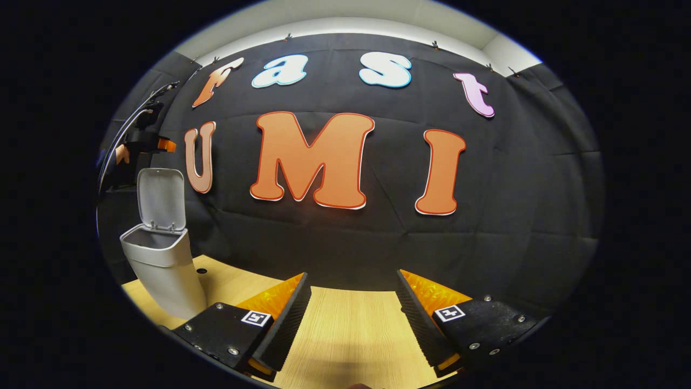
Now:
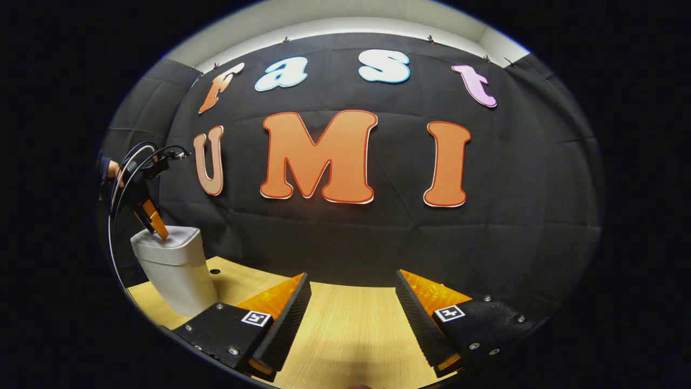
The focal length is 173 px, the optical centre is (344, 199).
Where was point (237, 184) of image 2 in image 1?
[227, 183]
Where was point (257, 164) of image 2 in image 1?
[248, 163]
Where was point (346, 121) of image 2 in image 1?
[343, 124]
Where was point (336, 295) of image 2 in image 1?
[325, 298]
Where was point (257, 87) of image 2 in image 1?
[254, 84]
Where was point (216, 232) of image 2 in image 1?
[203, 230]
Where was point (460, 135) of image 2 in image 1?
[455, 144]
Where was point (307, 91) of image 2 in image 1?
[305, 91]
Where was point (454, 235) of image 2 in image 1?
[443, 242]
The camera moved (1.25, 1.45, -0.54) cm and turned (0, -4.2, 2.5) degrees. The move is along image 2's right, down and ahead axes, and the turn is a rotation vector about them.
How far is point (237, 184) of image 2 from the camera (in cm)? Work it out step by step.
Match in image 1: (227, 183)
Lens distortion: too large to triangulate
Depth by eye ~ 52.5 cm
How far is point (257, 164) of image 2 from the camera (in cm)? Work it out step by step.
Match in image 1: (248, 163)
Lens distortion: too large to triangulate
Depth by eye ~ 50.5 cm
